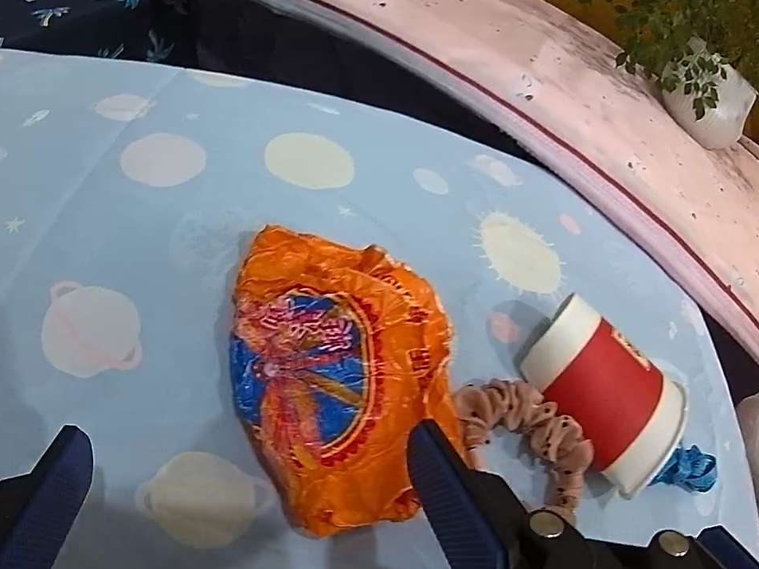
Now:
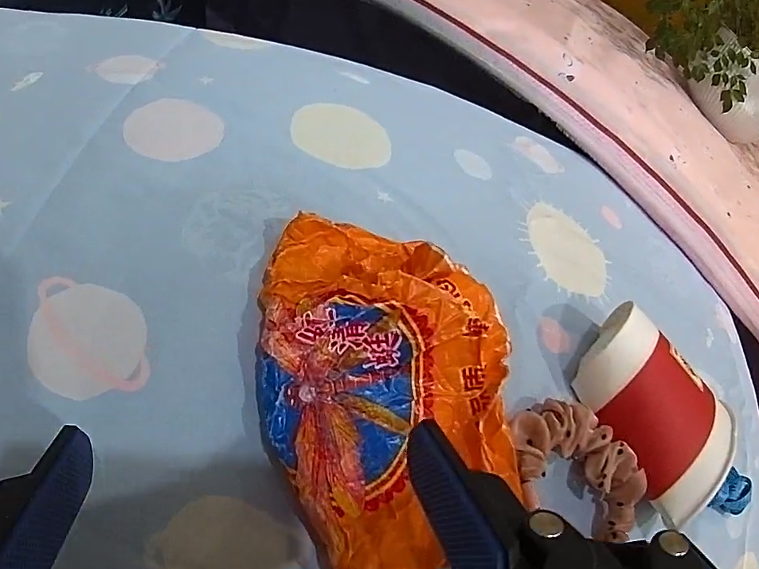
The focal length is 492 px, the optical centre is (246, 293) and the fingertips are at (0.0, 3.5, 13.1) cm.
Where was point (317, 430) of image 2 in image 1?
[280, 399]
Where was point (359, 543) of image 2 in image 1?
[312, 484]
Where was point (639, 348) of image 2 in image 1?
[579, 331]
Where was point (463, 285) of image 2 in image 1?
[405, 279]
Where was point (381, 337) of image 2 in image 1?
[333, 322]
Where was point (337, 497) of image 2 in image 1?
[297, 453]
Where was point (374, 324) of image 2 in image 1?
[327, 311]
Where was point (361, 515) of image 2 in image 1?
[317, 468]
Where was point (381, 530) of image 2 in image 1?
[334, 480]
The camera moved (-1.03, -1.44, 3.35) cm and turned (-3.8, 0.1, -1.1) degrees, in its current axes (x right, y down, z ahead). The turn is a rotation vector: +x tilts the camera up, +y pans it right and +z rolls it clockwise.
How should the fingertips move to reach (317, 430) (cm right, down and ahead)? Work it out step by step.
Same point in image 1: (280, 399)
Lens distortion: small
Corrected for the turn = (280, 399) rotated by (3.8, -0.1, 1.1) degrees = (277, 366)
Shift in y = 366 - 430 = -64 px
Pixels from centre = 366 - 293 = 73 px
Depth = (focal length * move down - pixels from centre * move ahead) / shift = (492 * (-1.44) - 73 * 3.35) / (-64) = (-708.48 - 244.55) / (-64) = -953.03 / (-64) = 14.9 cm
Right of the camera: about 2.2 cm
Down from the camera: about 4.3 cm
Offset = (right, down, depth) - fingertips = (2.2, 4.3, 14.9) - (0.0, 3.5, 13.1) = (2.2, 0.8, 1.8) cm
Would closing now pinch that exact spot? no
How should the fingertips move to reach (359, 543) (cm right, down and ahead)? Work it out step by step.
Same point in image 1: (312, 484)
Lens distortion: too large to triangulate
Depth: about 11.5 cm
Right of the camera: about 3.0 cm
Down from the camera: about 6.6 cm
Offset = (right, down, depth) - fingertips = (3.0, 6.6, 11.5) - (0.0, 3.5, 13.1) = (3.0, 3.1, -1.6) cm
Would closing now pinch that exact spot? no
